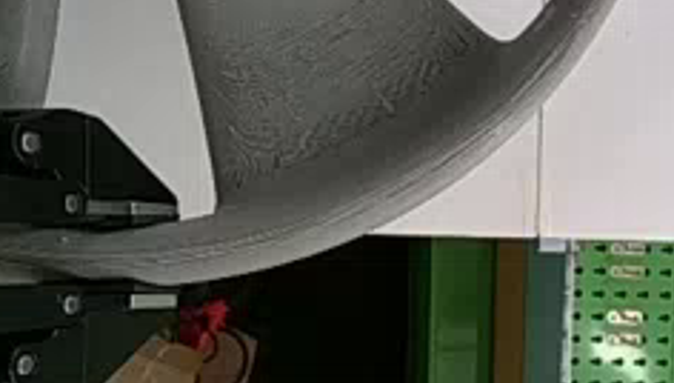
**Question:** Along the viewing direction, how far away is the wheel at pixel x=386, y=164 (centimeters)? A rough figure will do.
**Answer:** ~15 cm

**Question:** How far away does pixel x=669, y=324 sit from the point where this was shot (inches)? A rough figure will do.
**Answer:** ~49 in

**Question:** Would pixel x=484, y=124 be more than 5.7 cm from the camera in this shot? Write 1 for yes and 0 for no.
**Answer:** 1

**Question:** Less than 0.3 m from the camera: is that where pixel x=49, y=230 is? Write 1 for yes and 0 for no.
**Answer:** 1

